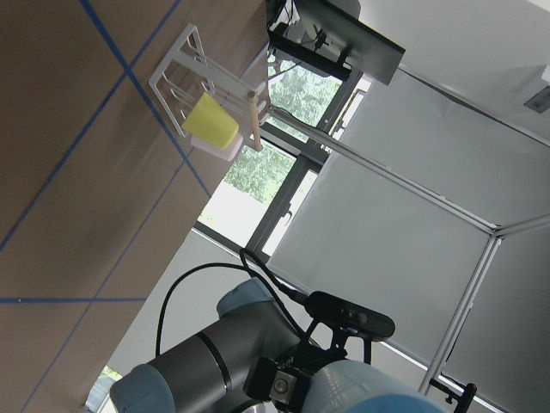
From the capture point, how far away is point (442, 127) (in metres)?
2.83

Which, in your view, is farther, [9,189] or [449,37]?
[449,37]

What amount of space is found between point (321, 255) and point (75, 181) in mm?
2053

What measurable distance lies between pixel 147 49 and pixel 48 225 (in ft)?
1.05

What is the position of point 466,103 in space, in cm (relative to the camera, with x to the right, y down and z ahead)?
(135.8, -74.9, 284.3)

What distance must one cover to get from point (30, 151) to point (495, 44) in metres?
2.48

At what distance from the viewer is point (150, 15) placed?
0.59m

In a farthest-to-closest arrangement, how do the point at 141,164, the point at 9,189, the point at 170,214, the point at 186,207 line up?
the point at 186,207 → the point at 170,214 → the point at 141,164 → the point at 9,189

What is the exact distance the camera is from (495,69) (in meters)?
2.42

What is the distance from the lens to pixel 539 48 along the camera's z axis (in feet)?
6.97

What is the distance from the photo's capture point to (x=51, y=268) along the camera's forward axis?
27.86 inches

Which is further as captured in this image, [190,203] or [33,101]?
[190,203]

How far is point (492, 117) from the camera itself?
2830 mm

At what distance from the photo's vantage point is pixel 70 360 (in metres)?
0.99

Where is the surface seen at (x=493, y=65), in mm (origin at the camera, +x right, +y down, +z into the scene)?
(1311, -859, 2394)

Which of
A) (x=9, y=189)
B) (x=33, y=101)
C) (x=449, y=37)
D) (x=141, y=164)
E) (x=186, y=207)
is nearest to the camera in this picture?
(x=33, y=101)

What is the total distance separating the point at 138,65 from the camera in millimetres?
631

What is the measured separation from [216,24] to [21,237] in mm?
524

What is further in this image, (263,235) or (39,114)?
(263,235)

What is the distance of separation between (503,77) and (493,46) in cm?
24.6

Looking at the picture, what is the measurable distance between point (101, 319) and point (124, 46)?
747mm

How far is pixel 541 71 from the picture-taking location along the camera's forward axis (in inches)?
88.18

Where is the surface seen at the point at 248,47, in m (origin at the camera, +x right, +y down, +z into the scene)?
(-0.067, -0.403, 1.000)
